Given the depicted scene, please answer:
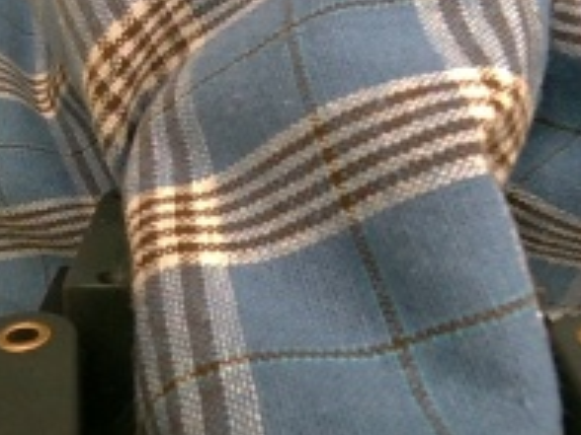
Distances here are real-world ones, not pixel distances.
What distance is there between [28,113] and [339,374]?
0.069m

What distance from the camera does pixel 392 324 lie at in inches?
2.56

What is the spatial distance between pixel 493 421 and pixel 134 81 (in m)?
0.057

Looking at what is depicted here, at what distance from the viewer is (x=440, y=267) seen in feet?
0.209

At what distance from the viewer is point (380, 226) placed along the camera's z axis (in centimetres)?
6.5

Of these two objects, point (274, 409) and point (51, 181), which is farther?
point (51, 181)

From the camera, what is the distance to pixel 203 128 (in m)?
0.072

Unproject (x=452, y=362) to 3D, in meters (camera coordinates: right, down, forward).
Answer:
(0.015, 0.014, 0.064)

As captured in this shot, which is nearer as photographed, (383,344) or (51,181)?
(383,344)

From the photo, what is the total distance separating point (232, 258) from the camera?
0.068 metres

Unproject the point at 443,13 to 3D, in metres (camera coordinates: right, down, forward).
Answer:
(0.016, -0.022, 0.071)

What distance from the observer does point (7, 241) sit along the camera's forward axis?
0.106 m

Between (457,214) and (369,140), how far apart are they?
0.036ft

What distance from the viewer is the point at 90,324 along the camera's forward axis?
75 millimetres

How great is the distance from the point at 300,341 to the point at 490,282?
0.061 feet

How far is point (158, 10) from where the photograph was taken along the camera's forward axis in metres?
0.079

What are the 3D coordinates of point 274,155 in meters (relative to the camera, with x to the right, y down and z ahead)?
(-0.002, -0.007, 0.069)

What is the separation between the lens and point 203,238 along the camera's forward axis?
0.229ft
